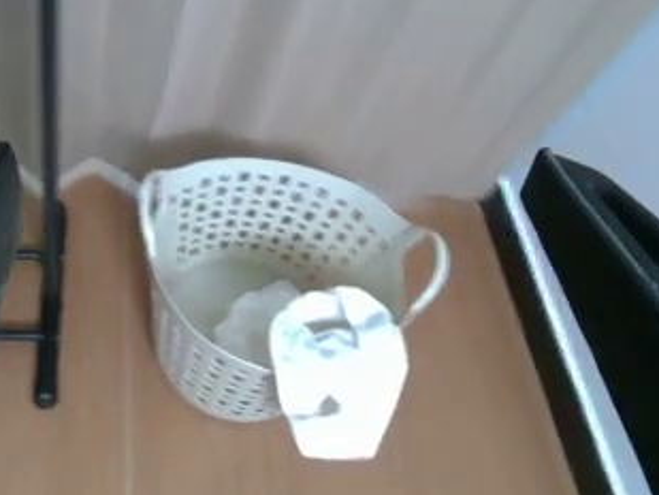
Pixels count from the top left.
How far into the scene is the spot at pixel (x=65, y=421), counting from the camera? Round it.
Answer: 1.13 m
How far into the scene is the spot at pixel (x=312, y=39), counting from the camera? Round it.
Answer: 1.14 m
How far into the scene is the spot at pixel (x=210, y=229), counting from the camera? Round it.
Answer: 1.26 m
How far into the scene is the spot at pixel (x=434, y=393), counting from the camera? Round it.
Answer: 1.43 m
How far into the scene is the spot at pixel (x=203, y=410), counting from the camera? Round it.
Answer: 1.20 m
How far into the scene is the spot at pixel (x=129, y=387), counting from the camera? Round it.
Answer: 1.20 m
